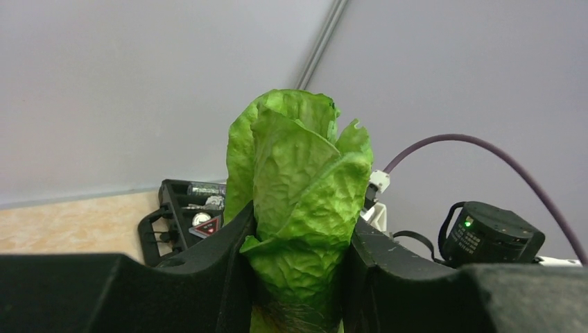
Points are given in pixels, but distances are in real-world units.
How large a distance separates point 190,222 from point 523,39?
801mm

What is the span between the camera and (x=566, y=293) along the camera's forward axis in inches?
1.26

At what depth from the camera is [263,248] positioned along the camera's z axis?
90 millimetres

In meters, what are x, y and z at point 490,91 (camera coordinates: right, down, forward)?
(0.431, -0.170, 0.667)

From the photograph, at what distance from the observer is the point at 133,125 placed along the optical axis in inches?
24.71

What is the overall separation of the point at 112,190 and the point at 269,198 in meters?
0.695

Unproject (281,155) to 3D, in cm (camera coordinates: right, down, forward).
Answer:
(-0.6, -0.4, 9.9)

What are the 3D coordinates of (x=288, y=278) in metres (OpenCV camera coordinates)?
(-0.003, 0.034, 0.091)

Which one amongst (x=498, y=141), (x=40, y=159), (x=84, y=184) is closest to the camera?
(x=40, y=159)

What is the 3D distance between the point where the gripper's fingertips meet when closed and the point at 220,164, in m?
0.790

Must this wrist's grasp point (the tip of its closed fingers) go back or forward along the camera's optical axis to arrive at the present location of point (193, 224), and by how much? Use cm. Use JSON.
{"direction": "forward", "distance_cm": 47.1}

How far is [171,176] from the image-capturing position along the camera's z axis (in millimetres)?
784

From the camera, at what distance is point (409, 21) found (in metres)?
0.764

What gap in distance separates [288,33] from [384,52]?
0.265 metres

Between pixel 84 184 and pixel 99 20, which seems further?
pixel 84 184

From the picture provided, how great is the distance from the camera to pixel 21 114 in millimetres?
474

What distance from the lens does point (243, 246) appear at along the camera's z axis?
0.304ft

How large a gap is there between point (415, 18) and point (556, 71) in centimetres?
32.9

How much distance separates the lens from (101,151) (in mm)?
606

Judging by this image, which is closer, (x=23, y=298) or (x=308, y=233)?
(x=23, y=298)

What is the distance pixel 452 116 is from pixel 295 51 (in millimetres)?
463

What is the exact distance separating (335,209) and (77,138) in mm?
638

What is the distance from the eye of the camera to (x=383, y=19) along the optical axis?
803mm

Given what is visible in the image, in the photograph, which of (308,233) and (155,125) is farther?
(155,125)

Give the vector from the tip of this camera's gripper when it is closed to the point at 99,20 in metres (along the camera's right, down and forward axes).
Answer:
(-0.325, -0.257, 0.333)

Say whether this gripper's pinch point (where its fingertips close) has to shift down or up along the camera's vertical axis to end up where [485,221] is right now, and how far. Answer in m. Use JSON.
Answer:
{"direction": "down", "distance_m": 0.027}

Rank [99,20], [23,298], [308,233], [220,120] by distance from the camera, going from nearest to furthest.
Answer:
[23,298] < [308,233] < [99,20] < [220,120]
